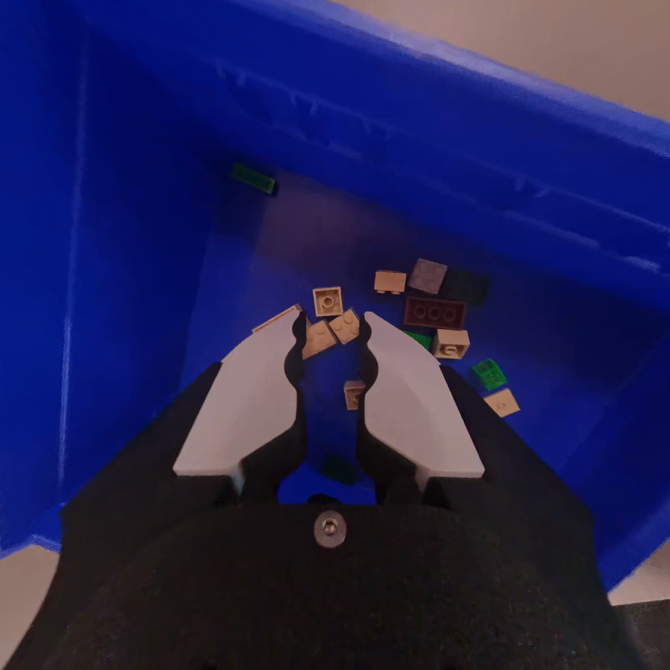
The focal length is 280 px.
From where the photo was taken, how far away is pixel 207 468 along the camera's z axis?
6.2 centimetres

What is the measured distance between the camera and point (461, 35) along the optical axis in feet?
0.435

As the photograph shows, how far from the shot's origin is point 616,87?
13.1 centimetres

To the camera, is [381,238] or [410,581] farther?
[381,238]

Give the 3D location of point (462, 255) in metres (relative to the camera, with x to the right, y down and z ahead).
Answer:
(0.070, -0.044, 0.156)

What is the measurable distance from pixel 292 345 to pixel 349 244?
86 millimetres

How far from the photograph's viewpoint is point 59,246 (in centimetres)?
9.9

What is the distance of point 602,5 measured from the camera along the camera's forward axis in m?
0.123

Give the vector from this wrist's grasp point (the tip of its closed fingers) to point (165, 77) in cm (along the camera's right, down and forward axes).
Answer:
(-5.8, -8.1, -4.6)

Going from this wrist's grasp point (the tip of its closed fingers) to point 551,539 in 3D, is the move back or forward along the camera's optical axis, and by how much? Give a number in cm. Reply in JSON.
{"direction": "back", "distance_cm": 9.2}

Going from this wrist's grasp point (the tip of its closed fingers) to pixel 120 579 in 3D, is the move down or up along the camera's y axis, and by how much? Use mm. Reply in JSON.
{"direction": "down", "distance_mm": 46}

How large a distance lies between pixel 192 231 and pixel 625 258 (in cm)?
19.6

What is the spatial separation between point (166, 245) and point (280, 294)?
0.064m

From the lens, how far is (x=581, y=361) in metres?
0.164

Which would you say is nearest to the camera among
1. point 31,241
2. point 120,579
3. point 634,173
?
point 120,579

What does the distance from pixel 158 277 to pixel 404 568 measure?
16.0 centimetres

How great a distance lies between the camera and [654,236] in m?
0.083

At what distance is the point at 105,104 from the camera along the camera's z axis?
9.5 centimetres

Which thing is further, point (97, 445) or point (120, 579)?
point (97, 445)

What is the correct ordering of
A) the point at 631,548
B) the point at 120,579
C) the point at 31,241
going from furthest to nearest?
the point at 631,548 > the point at 31,241 > the point at 120,579

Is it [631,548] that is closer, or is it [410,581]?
[410,581]

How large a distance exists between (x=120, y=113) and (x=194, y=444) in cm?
11.8

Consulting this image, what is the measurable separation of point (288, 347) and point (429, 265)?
0.095m

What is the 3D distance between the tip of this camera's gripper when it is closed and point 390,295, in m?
0.044

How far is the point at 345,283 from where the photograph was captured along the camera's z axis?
168mm

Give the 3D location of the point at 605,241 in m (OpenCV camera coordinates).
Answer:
(0.094, -0.032, 0.097)

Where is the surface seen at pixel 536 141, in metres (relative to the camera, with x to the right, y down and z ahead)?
(0.047, -0.045, 0.065)
